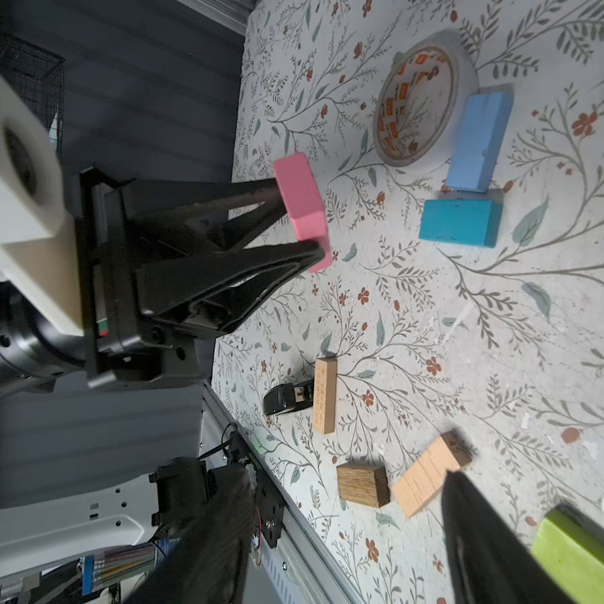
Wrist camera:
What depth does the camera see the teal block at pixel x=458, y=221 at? 249 mm
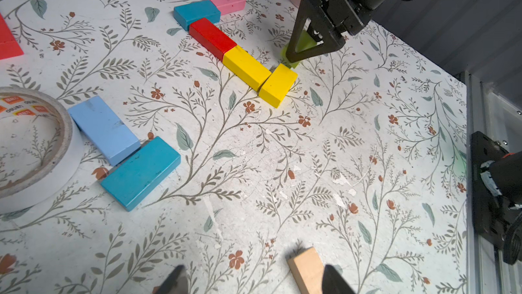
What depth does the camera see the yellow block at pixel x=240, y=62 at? 281 mm
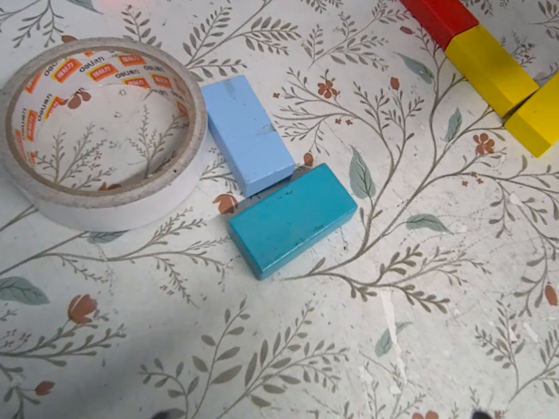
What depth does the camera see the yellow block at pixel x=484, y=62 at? 284 mm
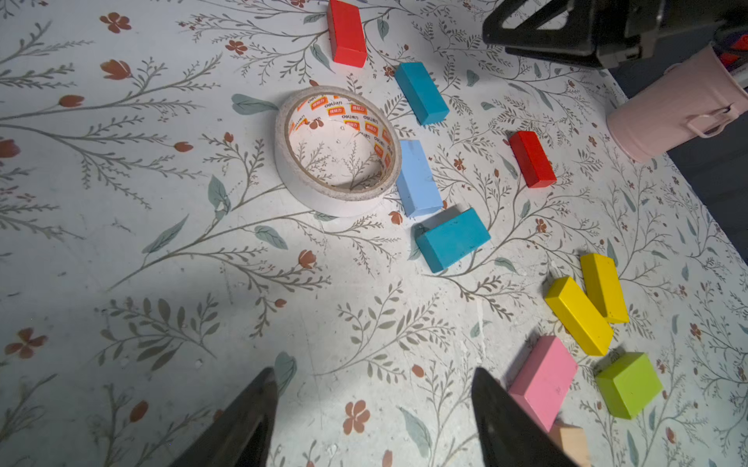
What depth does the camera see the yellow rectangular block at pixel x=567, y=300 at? 230 mm
